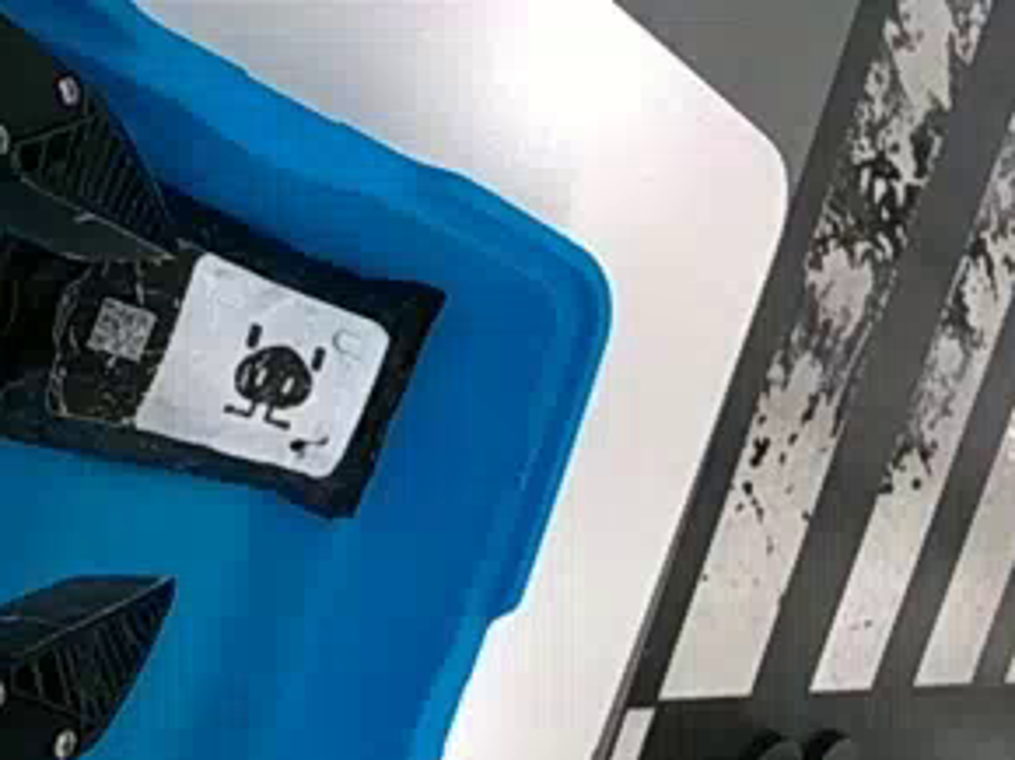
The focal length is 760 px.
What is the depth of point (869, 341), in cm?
194.7
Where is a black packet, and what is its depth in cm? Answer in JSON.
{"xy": [215, 362], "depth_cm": 22.6}
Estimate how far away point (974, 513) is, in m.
2.594
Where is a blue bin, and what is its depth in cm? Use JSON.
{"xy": [278, 737], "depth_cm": 28.6}
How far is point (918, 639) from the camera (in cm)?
258.2
